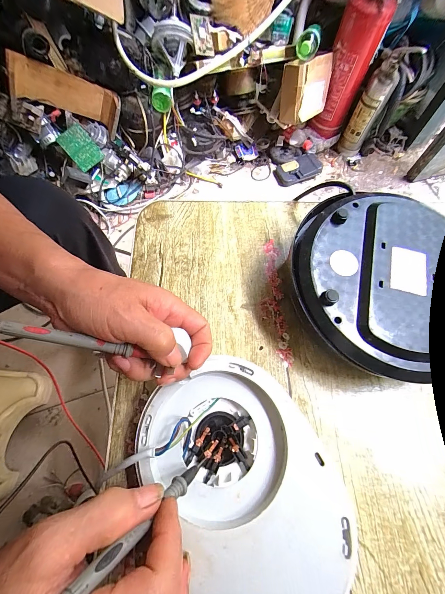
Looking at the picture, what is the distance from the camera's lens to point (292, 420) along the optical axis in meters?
0.226

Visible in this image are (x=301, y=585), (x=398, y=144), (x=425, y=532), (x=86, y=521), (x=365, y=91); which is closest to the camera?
(x=86, y=521)

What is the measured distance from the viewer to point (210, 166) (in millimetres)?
1031

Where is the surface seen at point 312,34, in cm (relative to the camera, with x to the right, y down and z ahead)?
(27.1, -78.5, 76.5)

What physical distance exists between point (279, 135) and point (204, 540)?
123.7cm

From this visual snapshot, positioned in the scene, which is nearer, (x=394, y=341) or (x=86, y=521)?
(x=86, y=521)

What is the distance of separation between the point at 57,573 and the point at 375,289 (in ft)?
1.017

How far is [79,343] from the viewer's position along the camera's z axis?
19.3 centimetres

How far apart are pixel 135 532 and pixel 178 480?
46 mm

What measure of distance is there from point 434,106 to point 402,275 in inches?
48.86

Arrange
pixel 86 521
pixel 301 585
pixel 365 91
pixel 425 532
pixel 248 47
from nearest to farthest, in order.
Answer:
pixel 86 521, pixel 301 585, pixel 425 532, pixel 248 47, pixel 365 91

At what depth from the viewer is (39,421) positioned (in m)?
0.671

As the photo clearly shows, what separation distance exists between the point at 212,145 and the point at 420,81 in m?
0.772

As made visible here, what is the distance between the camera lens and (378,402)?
11.14 inches

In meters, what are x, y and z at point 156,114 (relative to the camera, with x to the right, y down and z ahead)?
(-0.237, -0.651, 0.914)

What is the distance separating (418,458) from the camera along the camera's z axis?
264 millimetres

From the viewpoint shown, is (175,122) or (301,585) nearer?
(301,585)

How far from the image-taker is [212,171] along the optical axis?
1040 millimetres

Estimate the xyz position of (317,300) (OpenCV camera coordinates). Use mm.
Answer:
(97, 4, 262)

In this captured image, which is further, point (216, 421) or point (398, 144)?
point (398, 144)

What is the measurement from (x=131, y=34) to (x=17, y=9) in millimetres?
299

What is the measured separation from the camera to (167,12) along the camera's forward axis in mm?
836

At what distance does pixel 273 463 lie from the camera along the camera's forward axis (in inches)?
8.85
